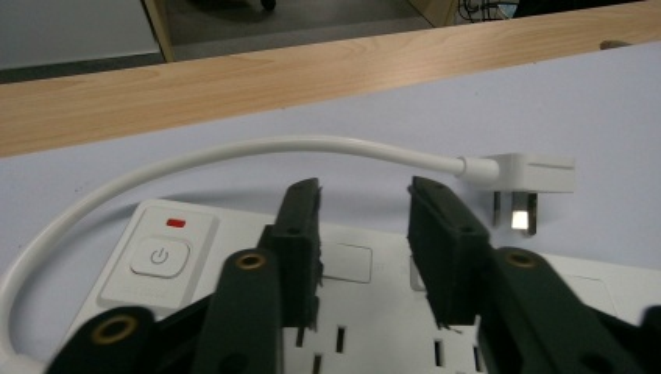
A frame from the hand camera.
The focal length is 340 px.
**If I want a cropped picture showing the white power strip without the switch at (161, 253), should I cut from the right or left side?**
left

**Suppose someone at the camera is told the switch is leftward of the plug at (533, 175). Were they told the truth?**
yes

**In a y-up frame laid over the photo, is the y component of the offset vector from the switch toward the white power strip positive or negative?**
negative

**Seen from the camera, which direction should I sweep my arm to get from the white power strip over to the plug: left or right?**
right

